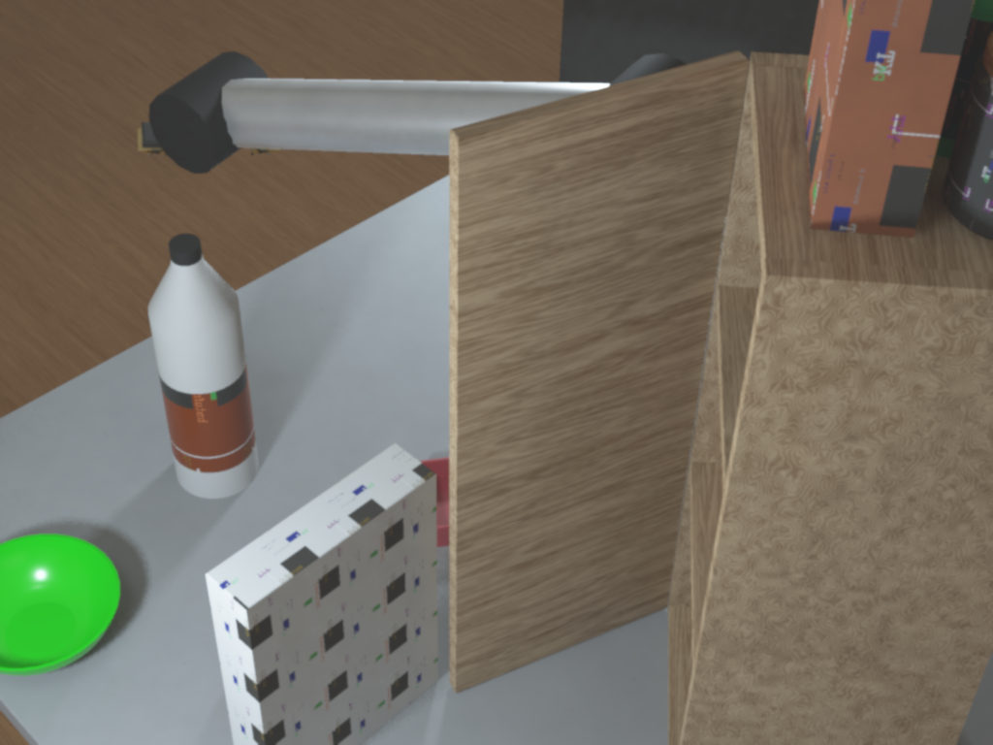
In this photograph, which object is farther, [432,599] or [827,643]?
[432,599]

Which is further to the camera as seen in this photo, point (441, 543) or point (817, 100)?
point (441, 543)

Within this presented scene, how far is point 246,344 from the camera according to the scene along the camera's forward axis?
1860 millimetres

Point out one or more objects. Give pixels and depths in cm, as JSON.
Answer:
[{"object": "bottle", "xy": [203, 374], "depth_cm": 156.2}, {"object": "box", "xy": [333, 610], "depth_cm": 131.2}]

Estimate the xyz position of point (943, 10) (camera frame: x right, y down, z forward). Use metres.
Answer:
(0.250, -0.203, 0.893)

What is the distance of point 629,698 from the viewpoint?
4.965 ft

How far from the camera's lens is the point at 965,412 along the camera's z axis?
1.040 meters

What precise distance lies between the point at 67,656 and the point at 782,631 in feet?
2.202

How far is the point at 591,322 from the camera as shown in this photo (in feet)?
4.120

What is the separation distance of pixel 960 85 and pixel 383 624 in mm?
671

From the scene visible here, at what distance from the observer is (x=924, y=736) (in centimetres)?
129.1

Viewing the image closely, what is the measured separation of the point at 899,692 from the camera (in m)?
1.253

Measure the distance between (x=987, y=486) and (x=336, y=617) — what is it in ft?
1.767

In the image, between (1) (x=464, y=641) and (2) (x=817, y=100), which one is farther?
(1) (x=464, y=641)

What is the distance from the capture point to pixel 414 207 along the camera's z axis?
6.744 feet

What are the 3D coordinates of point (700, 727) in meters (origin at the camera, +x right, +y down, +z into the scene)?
(0.167, 0.291, 1.307)

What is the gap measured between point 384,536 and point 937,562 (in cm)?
44.2

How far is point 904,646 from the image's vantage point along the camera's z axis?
1.213 meters
